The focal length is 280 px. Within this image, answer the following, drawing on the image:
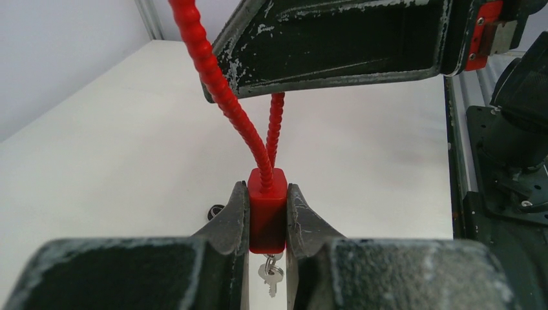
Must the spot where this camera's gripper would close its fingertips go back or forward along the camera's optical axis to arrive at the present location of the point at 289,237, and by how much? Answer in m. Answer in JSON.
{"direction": "back", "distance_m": 0.066}

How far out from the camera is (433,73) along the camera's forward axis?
0.299 feet

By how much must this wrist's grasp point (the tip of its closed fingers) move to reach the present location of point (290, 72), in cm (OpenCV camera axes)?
(0.7, -4.6, -5.4)

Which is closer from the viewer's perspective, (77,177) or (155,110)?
(77,177)

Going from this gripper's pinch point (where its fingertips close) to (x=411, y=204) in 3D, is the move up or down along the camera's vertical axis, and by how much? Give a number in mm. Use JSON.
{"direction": "down", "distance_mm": 40}

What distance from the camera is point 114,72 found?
2.077 feet

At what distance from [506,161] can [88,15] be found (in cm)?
79.2

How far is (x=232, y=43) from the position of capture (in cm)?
8.8

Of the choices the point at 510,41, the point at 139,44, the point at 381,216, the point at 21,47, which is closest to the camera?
the point at 510,41

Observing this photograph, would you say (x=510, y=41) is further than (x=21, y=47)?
No

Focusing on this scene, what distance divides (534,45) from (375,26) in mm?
285

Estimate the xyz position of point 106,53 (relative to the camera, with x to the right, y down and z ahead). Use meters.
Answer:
(-0.399, -0.242, 0.650)

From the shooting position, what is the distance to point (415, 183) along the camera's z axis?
34.6 centimetres

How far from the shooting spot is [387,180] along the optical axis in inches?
13.85

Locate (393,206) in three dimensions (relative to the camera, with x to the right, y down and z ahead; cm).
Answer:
(13.8, 5.9, 32.5)

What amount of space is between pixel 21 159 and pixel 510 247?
66.9 cm

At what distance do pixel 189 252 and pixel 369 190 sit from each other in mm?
335

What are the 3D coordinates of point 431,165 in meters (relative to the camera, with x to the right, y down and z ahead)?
(0.205, 0.012, 0.364)

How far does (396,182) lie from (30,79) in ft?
2.160

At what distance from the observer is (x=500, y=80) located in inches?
11.91

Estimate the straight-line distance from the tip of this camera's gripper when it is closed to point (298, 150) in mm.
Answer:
257

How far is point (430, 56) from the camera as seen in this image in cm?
8.8

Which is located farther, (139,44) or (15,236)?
(139,44)

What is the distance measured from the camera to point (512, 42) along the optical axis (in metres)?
0.083

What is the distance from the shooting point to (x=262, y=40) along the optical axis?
89mm

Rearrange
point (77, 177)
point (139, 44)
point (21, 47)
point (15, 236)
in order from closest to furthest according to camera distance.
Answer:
point (15, 236) → point (77, 177) → point (21, 47) → point (139, 44)

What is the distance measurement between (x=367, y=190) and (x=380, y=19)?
281 millimetres
